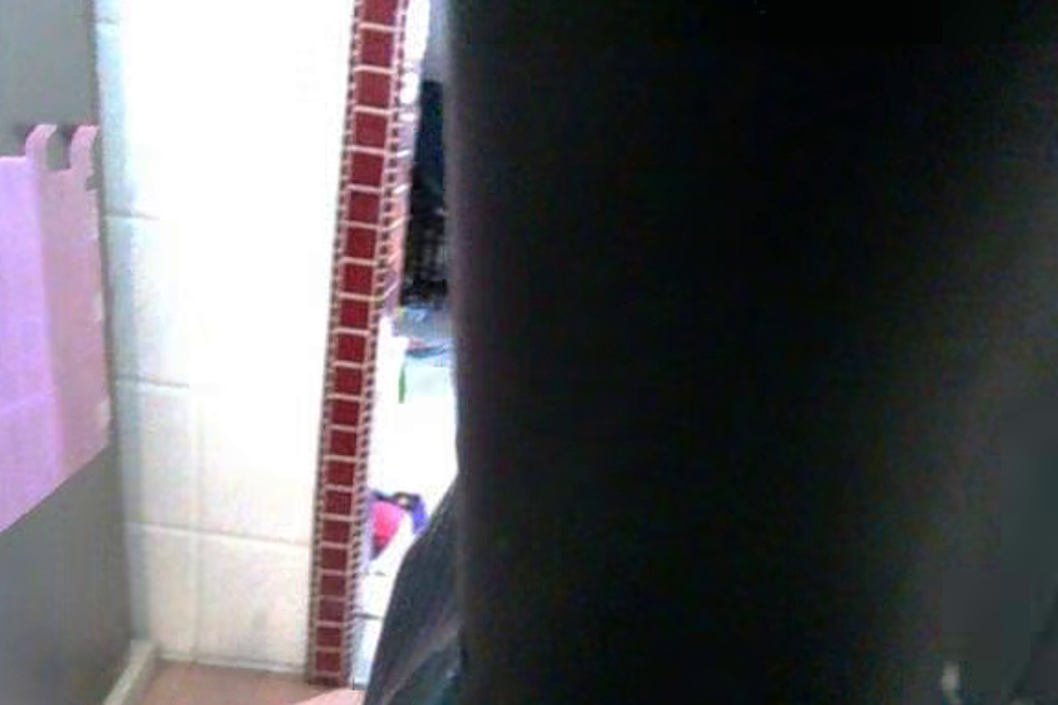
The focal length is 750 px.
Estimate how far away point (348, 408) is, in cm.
106.8
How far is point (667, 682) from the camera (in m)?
0.072
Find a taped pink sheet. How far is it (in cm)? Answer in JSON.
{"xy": [26, 402], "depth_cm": 78.3}
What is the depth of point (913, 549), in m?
0.068
